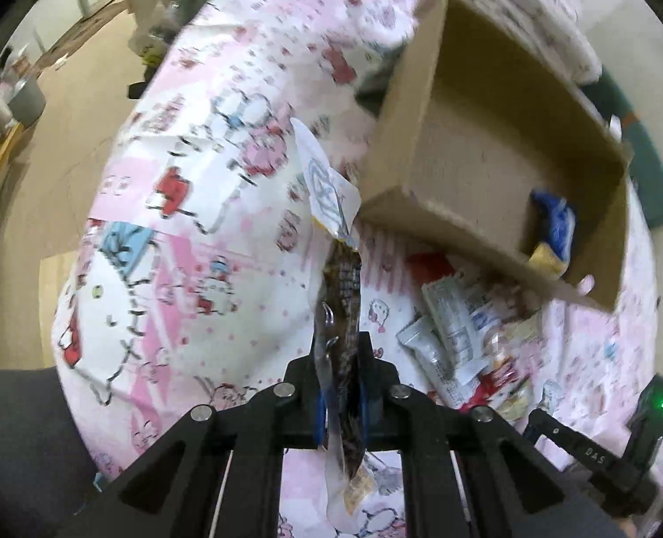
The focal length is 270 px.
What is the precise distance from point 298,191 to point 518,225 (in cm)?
22.2

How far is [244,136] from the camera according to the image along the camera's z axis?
7.71 inches

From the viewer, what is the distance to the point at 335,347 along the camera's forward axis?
0.09 meters

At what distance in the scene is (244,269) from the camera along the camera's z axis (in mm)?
176

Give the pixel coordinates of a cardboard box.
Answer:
(484,134)

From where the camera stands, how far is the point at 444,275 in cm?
21.8

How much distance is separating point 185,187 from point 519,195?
0.32 metres

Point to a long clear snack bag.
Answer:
[341,296]

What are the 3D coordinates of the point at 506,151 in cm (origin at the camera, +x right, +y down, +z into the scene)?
(18.9, -12.9, 23.0)

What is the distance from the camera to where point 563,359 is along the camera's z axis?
0.777ft

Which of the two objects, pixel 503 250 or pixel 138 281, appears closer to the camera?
pixel 503 250

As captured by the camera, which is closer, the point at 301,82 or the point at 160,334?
the point at 160,334

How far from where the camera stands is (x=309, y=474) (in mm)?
155

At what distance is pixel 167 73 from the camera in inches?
8.21

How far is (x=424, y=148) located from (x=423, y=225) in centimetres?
10.2

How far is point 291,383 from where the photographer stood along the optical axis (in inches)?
3.32

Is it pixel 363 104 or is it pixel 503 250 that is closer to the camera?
pixel 503 250

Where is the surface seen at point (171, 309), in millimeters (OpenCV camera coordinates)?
(-110, 28, 160)

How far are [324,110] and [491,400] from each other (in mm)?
318

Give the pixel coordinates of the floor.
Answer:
[75, 121]

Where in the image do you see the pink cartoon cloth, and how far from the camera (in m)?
(198, 235), 0.171 m
